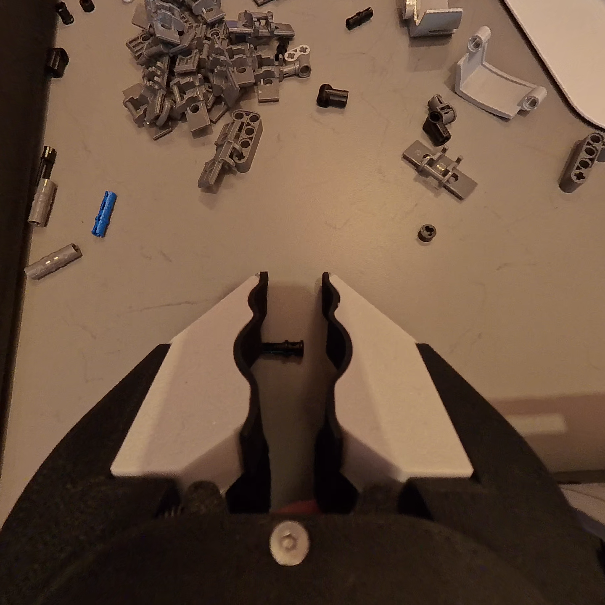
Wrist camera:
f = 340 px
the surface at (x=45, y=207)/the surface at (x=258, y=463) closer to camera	the surface at (x=258, y=463)
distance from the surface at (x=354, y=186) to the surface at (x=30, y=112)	6.9 inches
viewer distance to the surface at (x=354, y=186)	6.8 inches
